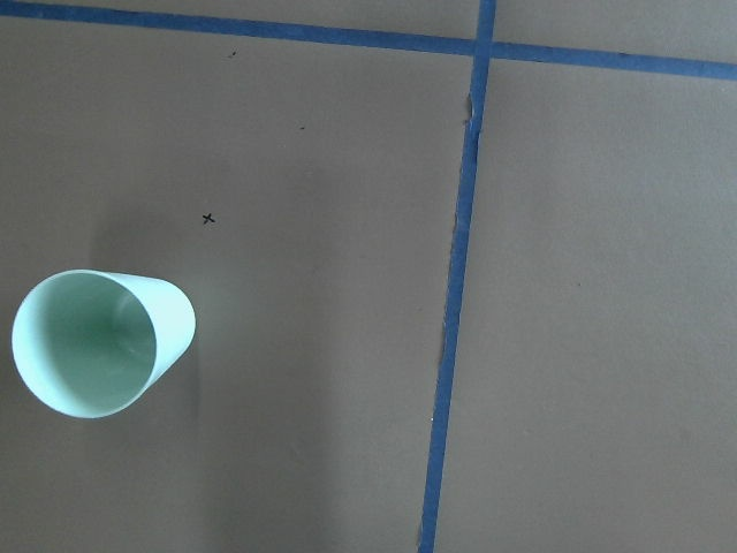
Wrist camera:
depth to the surface at (351, 524): 0.36 m
viewer distance to the surface at (251, 126): 0.34 m
3D distance between the surface at (197, 516) and the surface at (464, 195): 0.28 m
the surface at (504, 54) camera range: 0.34 m
